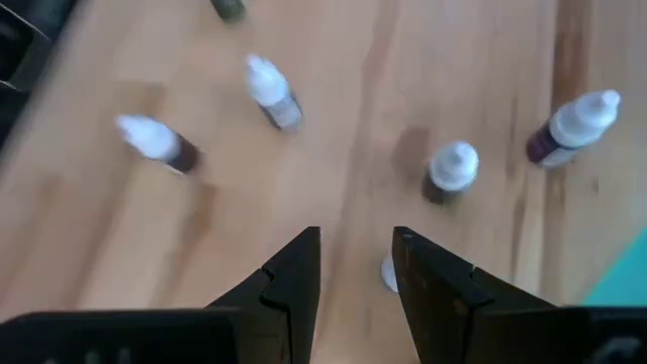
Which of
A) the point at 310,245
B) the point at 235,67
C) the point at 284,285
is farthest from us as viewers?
the point at 235,67

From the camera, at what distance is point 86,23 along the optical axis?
24.0 cm

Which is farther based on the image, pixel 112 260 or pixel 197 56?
pixel 197 56

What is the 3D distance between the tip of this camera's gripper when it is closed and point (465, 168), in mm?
53

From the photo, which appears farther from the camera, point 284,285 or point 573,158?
point 573,158

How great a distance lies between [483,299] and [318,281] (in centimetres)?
4.8

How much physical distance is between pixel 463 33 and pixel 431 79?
36 millimetres

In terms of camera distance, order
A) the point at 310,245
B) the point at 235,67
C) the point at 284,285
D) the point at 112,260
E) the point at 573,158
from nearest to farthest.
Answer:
the point at 284,285
the point at 310,245
the point at 573,158
the point at 112,260
the point at 235,67

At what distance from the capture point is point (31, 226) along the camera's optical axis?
19.7 centimetres

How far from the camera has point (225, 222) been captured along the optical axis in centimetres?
17.9

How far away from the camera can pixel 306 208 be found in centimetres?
17.5

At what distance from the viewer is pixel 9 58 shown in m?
0.20

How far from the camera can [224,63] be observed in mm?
211

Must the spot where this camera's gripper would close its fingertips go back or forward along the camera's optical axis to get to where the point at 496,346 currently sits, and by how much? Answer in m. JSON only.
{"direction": "back", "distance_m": 0.058}

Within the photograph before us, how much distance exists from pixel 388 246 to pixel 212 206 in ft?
0.32

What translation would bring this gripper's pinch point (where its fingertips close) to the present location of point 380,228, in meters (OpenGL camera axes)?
(0.016, -0.004, -0.057)

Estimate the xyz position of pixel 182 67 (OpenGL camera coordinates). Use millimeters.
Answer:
(-96, 76, -215)

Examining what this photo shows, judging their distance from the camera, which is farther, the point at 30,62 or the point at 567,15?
the point at 30,62

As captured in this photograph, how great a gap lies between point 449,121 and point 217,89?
14.0 centimetres

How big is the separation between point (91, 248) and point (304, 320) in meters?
0.17

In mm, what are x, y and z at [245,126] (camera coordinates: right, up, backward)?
(-49, 34, -195)

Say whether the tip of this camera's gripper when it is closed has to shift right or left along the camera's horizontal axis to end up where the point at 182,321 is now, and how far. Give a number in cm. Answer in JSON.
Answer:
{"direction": "left", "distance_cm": 2.6}

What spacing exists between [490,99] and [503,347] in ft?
0.52

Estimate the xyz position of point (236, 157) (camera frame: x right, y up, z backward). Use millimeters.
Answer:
(-53, 15, -190)

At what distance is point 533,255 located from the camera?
15.2 centimetres

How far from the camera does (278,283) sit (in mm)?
68

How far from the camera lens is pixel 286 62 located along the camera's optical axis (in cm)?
20.4
